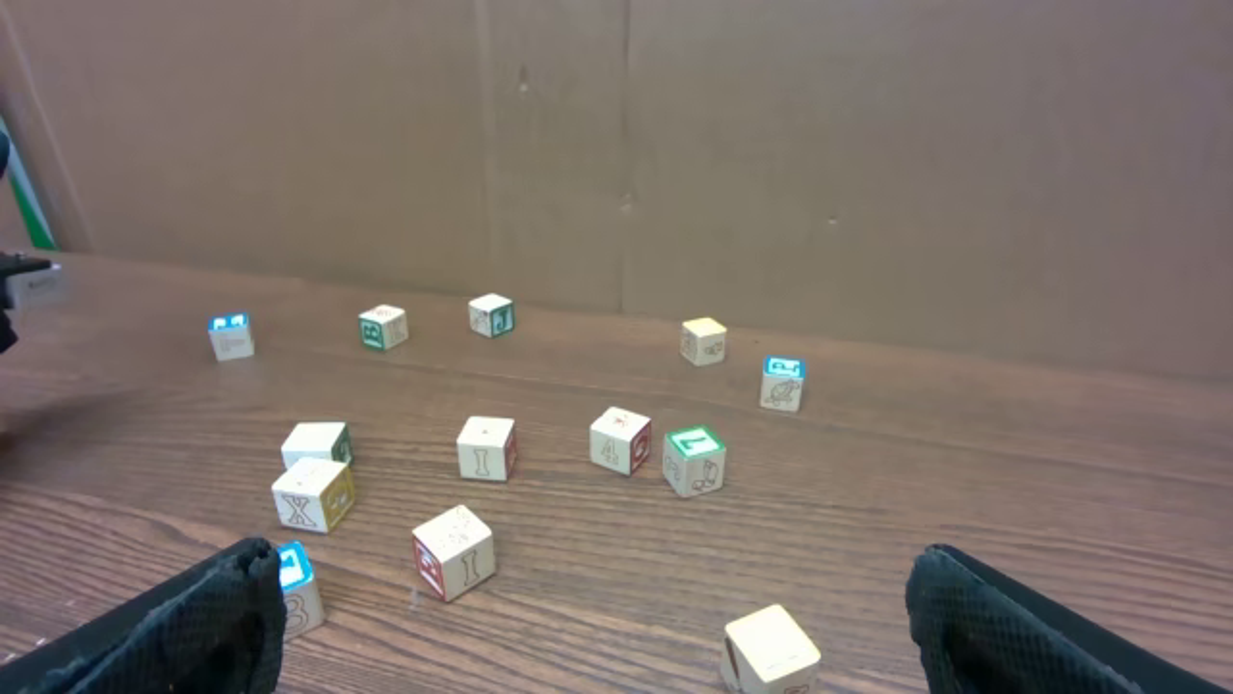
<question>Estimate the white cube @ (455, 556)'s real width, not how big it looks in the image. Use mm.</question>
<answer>40</answer>
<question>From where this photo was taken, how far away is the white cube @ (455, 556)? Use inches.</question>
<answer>12</answer>
